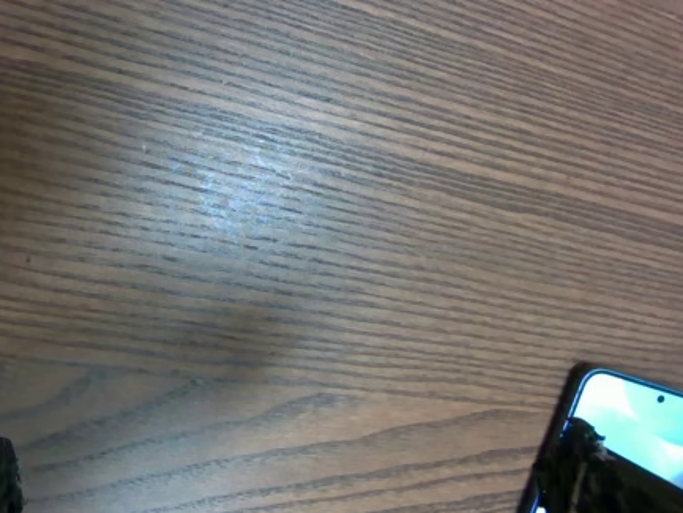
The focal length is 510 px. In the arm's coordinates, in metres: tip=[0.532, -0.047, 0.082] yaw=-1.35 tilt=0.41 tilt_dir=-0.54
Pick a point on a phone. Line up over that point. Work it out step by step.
Phone: at (663, 426)
Spot straight below the gripper: (195, 343)
Error right in the picture ≈ 0.215 m
Error up in the picture ≈ -0.053 m
Picture right, in the arm's axes = (cos(yaw), sin(yaw)) = (cos(-1.35), sin(-1.35)) = (0.219, -0.976)
Picture up, in the arm's axes = (-sin(yaw), cos(yaw)) = (0.976, 0.219)
Move = error right * picture right + error up * picture up = 0.215 * (0.219, -0.976) + (-0.053) * (0.976, 0.219) = (-0.005, -0.221) m
Target = tip + move = (0.532, -0.047) + (-0.005, -0.221) = (0.527, -0.268) m
Length of the move = sqrt((-0.005)^2 + (-0.221)^2) = 0.221 m
Lined up before moving (within 0.02 m)? 0.221 >= 0.02, so no
